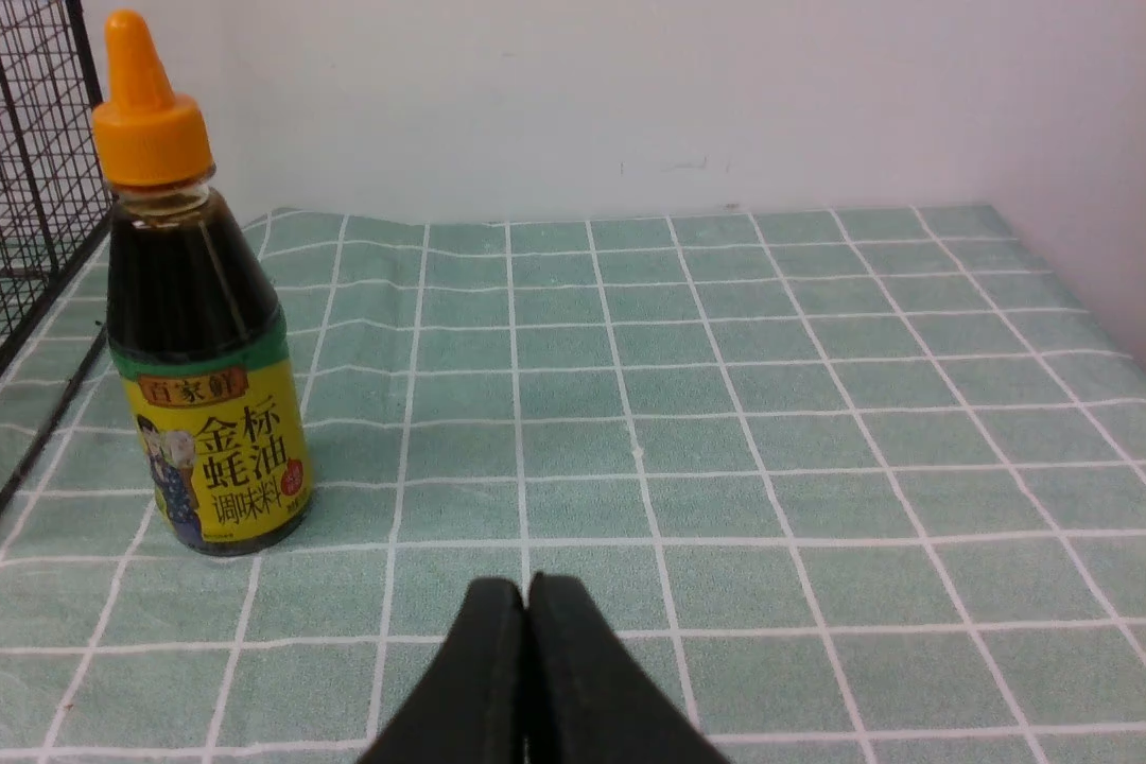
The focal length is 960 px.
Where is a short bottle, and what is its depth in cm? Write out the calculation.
Position in the image: (203, 350)
Edge pixels: (107, 305), (257, 260)
Apparent size = √((257 − 107)² + (305 − 260)²) = 157 px
Physical size ≈ 4.8 cm
Distance = focal length × physical size ÷ apparent size = 960 × 4.8 ÷ 157 = 29.4 cm
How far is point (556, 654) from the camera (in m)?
0.093
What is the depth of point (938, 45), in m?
0.538
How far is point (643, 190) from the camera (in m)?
0.587
